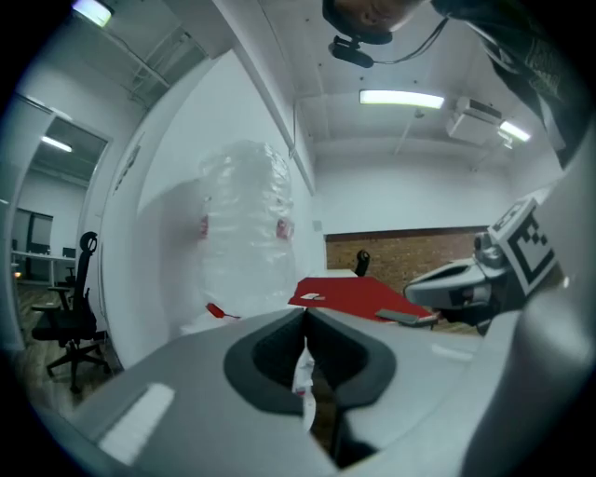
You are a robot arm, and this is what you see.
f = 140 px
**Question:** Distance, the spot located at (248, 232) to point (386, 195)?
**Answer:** Approx. 2.45 meters

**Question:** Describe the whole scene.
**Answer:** A wide, round-edged view looks past a gripper with dark fingertips into a white-walled room with ceiling lights. A bulky clear bundle stands on the left near a flat red surface, and another gripper with a black and white square marker is on the right. An office chair sits by a doorway at the far left, and part of a person shows at the top.

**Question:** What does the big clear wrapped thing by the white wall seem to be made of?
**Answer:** Clear plastic

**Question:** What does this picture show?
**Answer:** It shows a gripper's view of an indoor workspace with a red surface, a second gripper, and a person leaning in from above.

